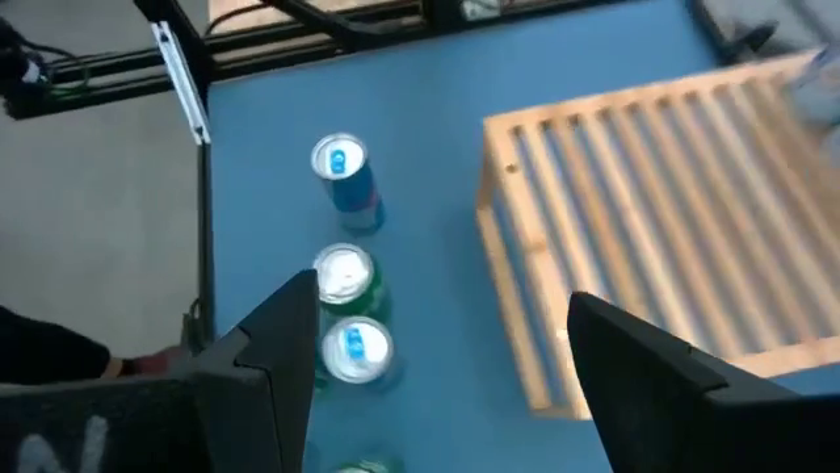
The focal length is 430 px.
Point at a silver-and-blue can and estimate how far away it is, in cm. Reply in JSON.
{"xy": [339, 153], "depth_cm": 40.6}
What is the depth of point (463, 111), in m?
0.574
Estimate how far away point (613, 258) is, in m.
0.318
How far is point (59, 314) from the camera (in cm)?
131.4
